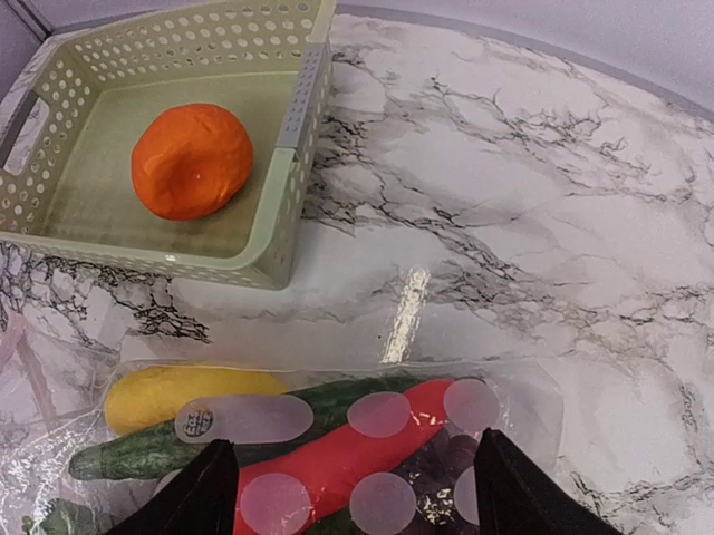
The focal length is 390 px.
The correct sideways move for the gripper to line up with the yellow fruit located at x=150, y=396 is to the left.
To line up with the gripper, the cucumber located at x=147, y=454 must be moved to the right in this image.
